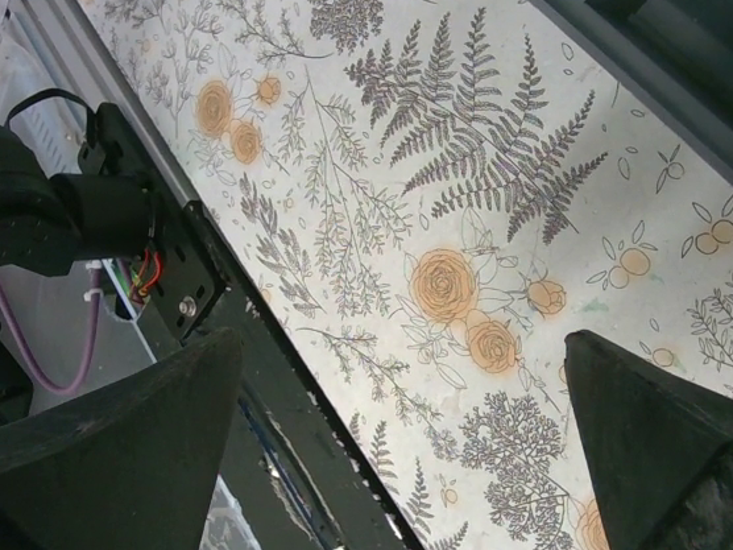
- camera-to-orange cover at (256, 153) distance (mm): not visible
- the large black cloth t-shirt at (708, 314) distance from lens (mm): not found
- the mat at (402, 358) ↔ the point at (197, 489) distance (mm): 209
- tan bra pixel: not in view
